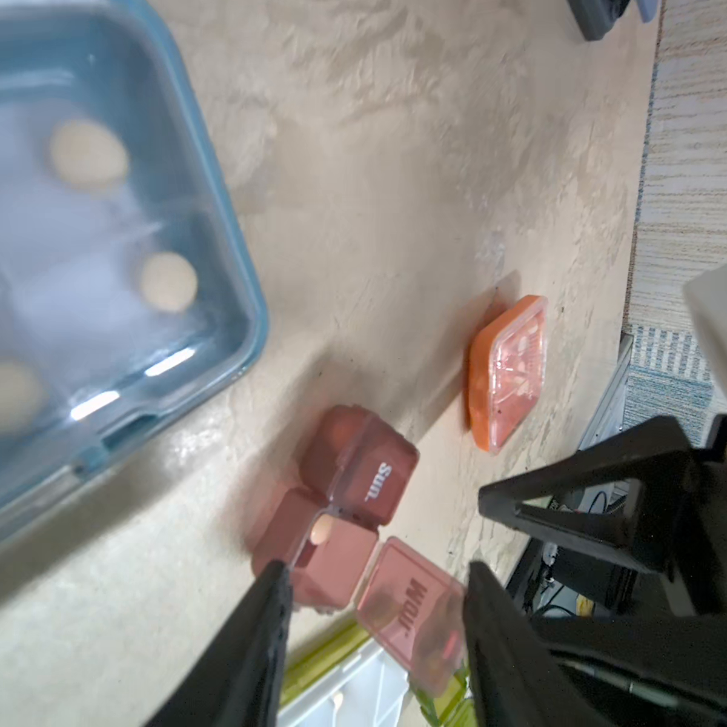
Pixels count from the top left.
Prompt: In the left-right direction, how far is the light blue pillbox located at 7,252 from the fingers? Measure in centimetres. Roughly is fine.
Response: 6 centimetres left

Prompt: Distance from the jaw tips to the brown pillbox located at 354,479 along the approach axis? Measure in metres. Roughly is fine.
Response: 0.03 metres

